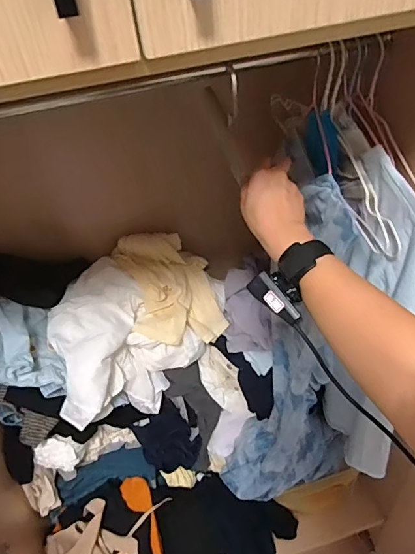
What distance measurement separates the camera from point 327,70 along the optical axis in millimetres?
585

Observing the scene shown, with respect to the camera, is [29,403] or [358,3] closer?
[358,3]

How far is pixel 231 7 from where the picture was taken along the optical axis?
0.257 metres

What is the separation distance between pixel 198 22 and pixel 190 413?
34.36 inches

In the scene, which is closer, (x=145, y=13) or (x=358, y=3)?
(x=145, y=13)

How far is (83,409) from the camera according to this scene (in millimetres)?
803

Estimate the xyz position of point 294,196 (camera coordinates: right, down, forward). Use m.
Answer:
(0.105, -0.096, 0.509)

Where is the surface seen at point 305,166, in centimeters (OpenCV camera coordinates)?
(15.9, -17.7, 68.2)

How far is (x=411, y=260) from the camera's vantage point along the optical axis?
1.864 ft

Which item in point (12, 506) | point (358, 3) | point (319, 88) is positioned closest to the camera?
point (358, 3)

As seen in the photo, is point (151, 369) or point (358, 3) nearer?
point (358, 3)

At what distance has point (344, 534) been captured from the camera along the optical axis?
1.026 meters

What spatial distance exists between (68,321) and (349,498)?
0.773 meters

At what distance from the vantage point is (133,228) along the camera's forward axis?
1.020m

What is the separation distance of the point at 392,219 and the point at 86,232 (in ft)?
2.258

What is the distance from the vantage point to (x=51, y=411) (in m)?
0.836

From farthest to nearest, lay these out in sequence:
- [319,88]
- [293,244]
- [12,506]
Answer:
[12,506] > [319,88] > [293,244]

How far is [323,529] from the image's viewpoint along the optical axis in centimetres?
104.1

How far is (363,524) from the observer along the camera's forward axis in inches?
39.55

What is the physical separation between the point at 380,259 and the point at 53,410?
26.34 inches

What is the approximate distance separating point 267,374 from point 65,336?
0.430 metres

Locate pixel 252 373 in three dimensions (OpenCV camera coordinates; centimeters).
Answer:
(10.1, 21.8, 94.8)

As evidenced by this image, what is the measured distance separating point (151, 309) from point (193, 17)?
0.722 meters
